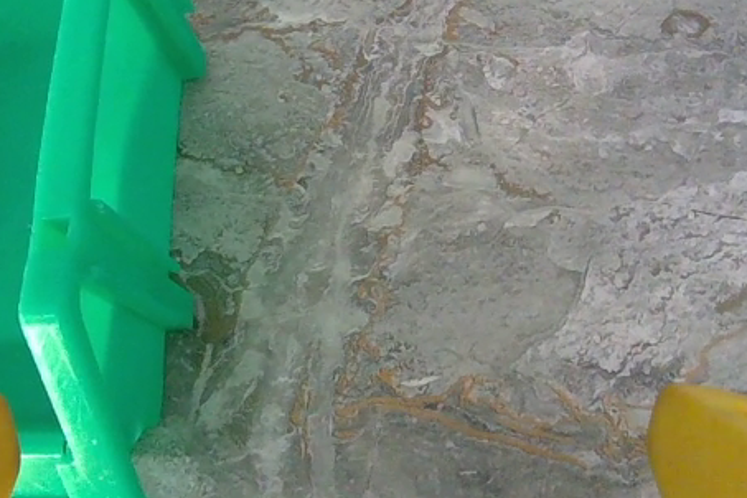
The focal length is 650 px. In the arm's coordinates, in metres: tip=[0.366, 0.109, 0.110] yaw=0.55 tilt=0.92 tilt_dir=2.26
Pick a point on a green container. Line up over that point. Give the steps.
Green container: pixel (0, 50)
Where the gripper would land: (396, 457)
Offset right in the picture ≈ -0.144 m
Offset up in the picture ≈ 0.150 m
Picture right, in the arm's axes = (cos(yaw), sin(yaw)) = (cos(0.55), sin(0.55)) = (0.853, 0.523)
Picture up, in the arm's axes = (-sin(yaw), cos(yaw)) = (-0.523, 0.853)
Move = offset right × picture right + offset up × picture up = -0.144 × (0.853, 0.523) + 0.150 × (-0.523, 0.853) = (-0.201, 0.053) m
Target = tip + move = (0.366, 0.109) + (-0.201, 0.053) = (0.165, 0.162) m
Distance to move = √((-0.201)² + 0.053²) = 0.208 m
Lined up before moving (within 0.02 m)? 0.208 ≥ 0.02, so no
